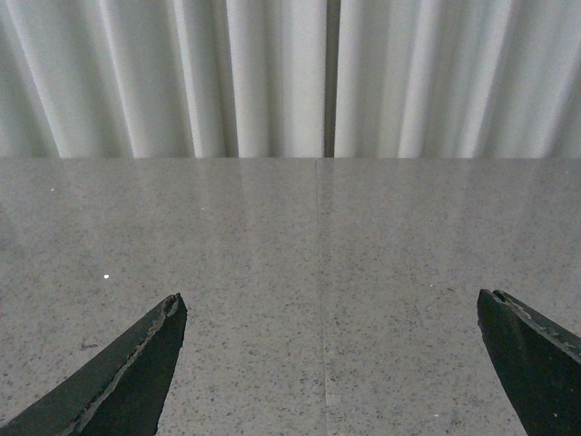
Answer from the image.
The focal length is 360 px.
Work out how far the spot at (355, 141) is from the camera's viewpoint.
The depth of the spot at (355, 141) is 658 mm.
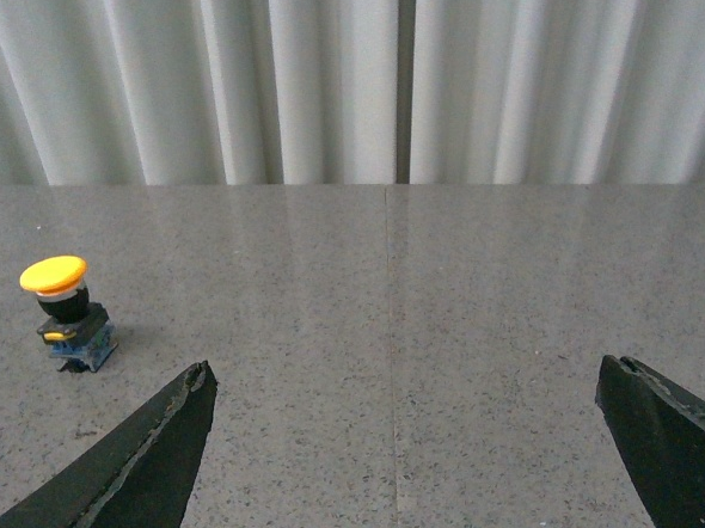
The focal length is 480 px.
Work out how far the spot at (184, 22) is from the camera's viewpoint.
The depth of the spot at (184, 22) is 604 mm.
